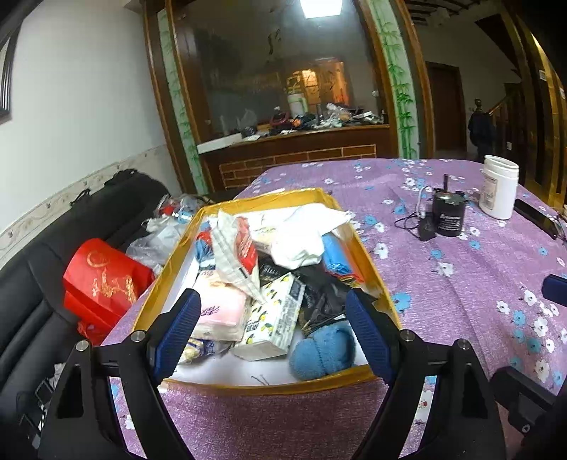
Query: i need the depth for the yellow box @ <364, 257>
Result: From the lens, the yellow box @ <364, 257> is about 205mm away.
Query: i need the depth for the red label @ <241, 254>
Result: From the lens, the red label @ <241, 254> is about 191mm away.
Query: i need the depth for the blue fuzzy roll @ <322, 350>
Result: From the lens, the blue fuzzy roll @ <322, 350> is about 125mm away.
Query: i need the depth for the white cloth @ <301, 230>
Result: From the lens, the white cloth @ <301, 230> is about 214mm away.
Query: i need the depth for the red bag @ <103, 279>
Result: From the lens, the red bag @ <103, 279> is about 508mm away.
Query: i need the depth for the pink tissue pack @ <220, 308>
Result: From the lens, the pink tissue pack @ <220, 308> is about 161mm away.
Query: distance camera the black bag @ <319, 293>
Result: Along the camera's viewing axis, the black bag @ <319, 293> is 174mm out.
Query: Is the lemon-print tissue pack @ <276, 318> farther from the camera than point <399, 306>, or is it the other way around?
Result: For the lemon-print tissue pack @ <276, 318> versus point <399, 306>, the deeper object is point <399, 306>.
